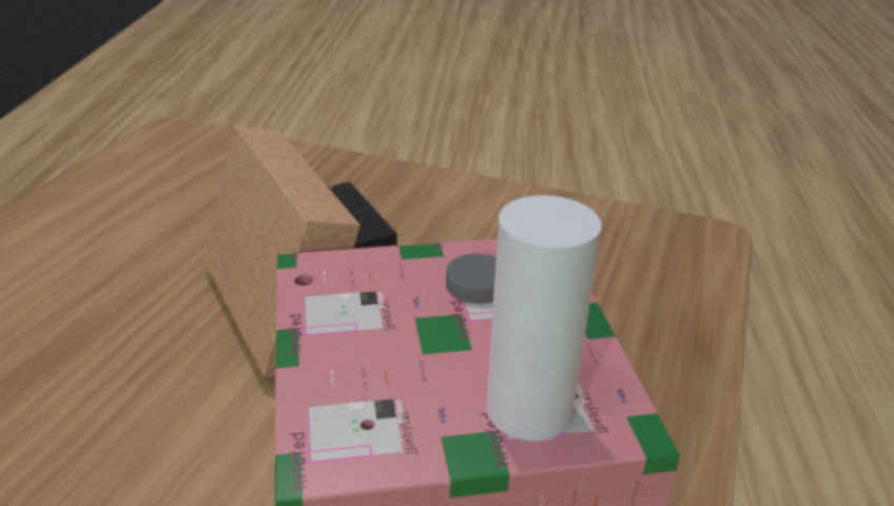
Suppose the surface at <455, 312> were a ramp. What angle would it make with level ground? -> 0 degrees
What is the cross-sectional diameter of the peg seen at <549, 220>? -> 1.0 in
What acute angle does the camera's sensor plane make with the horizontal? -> 57 degrees
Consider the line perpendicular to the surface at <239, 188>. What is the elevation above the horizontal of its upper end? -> 19 degrees
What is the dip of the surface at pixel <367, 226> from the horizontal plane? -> 0 degrees
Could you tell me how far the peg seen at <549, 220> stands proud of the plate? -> 2.6 in
